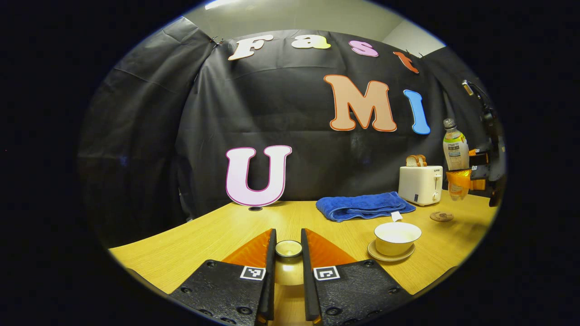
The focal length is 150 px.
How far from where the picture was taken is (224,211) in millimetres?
500

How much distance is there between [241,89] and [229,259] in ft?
3.082

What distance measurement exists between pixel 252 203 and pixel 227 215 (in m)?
0.181

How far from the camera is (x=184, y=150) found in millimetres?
677

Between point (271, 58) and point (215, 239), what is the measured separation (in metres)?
1.064

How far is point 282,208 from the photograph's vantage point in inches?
22.13

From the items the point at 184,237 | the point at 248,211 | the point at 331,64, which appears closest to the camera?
the point at 184,237

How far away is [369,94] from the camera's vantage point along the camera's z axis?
2.029 ft

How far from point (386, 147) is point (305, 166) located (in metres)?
0.435

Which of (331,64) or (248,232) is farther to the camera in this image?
(331,64)

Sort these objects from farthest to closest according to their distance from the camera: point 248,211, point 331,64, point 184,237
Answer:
point 331,64
point 248,211
point 184,237

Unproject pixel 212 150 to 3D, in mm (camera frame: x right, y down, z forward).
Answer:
(-446, -96, 724)

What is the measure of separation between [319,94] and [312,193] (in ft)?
1.864

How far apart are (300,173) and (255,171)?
0.243 m

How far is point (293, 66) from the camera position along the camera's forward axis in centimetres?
66.5

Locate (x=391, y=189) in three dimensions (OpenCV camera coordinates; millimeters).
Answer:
(518, 144, 618)

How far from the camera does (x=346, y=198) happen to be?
20.68 inches

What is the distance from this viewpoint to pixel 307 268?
2.89 inches

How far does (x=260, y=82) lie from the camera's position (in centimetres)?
70.7

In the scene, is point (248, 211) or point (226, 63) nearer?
point (248, 211)

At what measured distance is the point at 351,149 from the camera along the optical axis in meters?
0.645

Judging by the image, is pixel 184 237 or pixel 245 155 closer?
pixel 184 237

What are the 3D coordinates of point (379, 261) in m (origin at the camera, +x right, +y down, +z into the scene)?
(0.147, 0.185, 0.160)
